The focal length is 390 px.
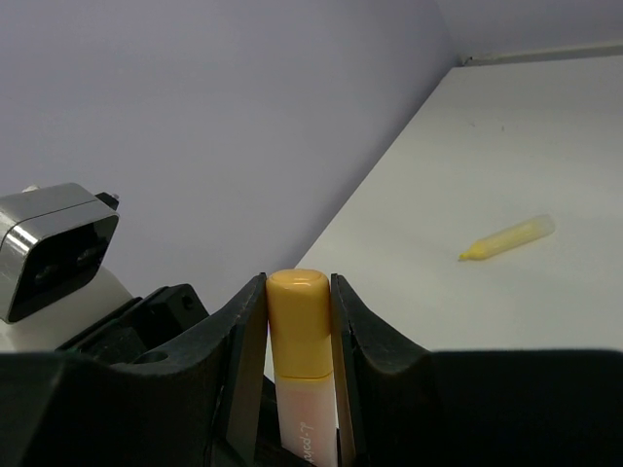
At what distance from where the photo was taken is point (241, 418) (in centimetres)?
8.8

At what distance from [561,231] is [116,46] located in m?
0.54

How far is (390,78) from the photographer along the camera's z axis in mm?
651

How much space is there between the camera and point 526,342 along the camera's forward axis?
0.36 meters

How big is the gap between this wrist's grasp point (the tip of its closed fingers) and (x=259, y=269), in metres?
0.50

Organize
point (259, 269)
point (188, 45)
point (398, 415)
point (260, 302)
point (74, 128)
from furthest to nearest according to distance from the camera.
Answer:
point (259, 269), point (188, 45), point (74, 128), point (260, 302), point (398, 415)

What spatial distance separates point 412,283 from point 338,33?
38.9 centimetres

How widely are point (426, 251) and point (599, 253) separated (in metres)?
0.18

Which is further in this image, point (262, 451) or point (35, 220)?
point (262, 451)

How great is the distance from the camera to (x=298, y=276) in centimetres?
14.0

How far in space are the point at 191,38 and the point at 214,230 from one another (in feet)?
0.85

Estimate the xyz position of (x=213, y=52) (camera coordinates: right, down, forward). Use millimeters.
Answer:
(-130, -241, 500)

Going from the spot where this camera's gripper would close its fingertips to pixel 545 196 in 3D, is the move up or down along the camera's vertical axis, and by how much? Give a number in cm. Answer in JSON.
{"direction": "up", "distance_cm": 6.5}

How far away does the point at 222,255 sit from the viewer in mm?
595

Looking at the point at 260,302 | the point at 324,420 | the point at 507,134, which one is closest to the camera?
the point at 260,302

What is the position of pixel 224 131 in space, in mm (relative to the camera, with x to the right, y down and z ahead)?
(-125, -147, 539)

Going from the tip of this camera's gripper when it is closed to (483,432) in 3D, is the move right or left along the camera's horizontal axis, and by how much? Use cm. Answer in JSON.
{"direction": "right", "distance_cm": 1.9}

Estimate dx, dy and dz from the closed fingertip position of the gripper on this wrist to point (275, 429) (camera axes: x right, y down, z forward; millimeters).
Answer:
(-11, 62, 13)

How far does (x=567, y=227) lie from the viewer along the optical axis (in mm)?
401

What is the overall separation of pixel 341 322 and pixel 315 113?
21.54 inches

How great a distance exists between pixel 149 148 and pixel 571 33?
24.29 inches

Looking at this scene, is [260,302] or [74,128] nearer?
[260,302]

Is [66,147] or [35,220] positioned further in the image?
[66,147]

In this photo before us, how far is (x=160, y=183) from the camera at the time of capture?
0.52 meters

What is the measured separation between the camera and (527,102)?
0.54 metres

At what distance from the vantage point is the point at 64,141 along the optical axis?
0.45 metres

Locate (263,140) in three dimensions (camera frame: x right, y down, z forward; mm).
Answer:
(-74, -142, 572)
